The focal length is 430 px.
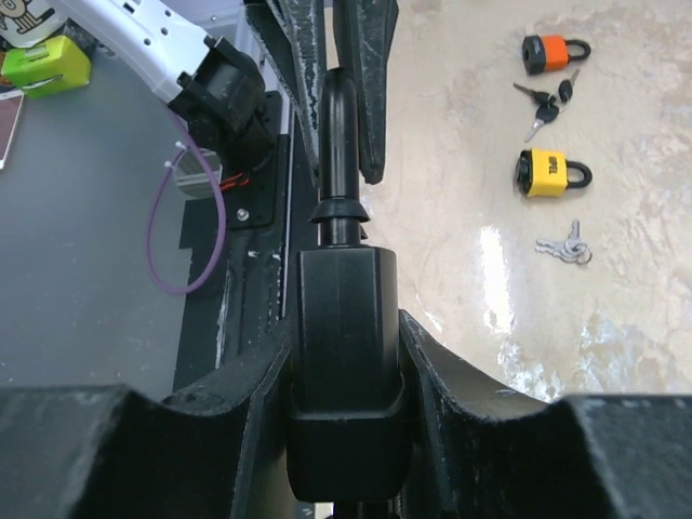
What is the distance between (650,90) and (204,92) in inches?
18.47

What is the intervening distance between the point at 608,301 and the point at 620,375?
0.067 m

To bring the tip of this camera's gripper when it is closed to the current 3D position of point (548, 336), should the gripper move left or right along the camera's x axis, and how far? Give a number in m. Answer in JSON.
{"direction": "right", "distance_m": 0.179}

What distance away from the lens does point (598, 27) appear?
507 millimetres

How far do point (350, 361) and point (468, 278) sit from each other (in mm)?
356

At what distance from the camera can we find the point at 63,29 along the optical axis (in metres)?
0.631

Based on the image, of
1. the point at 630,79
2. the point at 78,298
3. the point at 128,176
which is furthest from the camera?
the point at 128,176

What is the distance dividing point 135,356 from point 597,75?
1.987 ft

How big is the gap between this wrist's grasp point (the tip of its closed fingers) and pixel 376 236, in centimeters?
31.7

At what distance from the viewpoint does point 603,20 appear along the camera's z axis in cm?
50.9

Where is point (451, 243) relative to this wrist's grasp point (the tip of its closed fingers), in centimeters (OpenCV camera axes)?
(10.2, -4.1, 29.1)

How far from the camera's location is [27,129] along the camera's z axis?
2.096 feet

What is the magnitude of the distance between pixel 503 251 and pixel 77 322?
48.3 centimetres

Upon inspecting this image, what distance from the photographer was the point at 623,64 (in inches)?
18.92

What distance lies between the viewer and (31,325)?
501 millimetres

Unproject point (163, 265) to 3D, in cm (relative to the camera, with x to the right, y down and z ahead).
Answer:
(-22.3, -0.1, 49.6)

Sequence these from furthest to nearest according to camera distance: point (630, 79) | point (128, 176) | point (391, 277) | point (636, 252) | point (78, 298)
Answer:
1. point (128, 176)
2. point (78, 298)
3. point (630, 79)
4. point (636, 252)
5. point (391, 277)

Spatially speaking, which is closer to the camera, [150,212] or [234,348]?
[234,348]

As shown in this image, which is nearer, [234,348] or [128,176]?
[234,348]

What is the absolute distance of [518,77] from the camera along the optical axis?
50.3cm

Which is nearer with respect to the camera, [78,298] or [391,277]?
[391,277]

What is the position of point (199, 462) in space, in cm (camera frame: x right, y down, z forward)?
(-1.1, 1.4, 3.0)

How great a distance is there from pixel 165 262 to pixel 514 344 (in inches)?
15.39

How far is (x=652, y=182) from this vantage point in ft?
1.385

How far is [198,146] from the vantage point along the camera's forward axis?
18.03 inches

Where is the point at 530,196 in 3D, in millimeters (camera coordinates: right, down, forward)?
(183, -73, 440)

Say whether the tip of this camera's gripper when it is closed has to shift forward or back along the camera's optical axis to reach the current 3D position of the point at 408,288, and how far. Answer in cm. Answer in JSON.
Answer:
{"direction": "forward", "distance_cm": 28.2}
